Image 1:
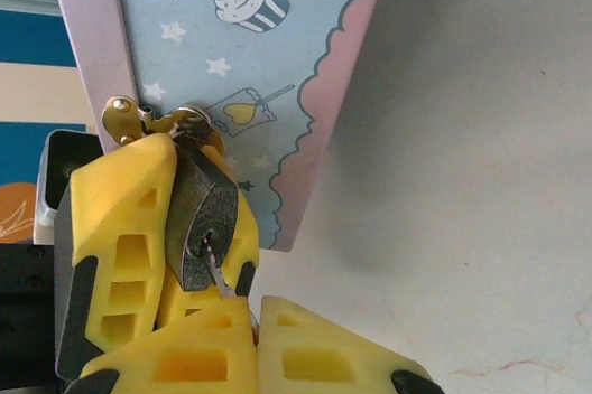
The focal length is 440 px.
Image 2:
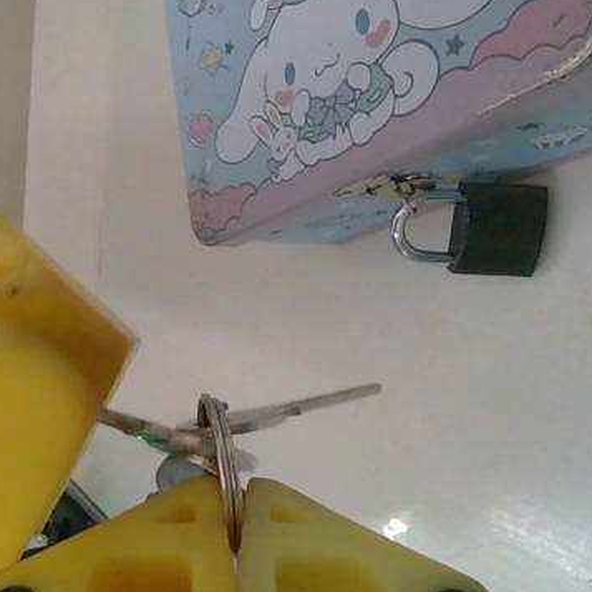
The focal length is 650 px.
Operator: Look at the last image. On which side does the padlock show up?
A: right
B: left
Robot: A: right
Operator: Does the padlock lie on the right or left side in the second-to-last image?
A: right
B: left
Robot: B: left
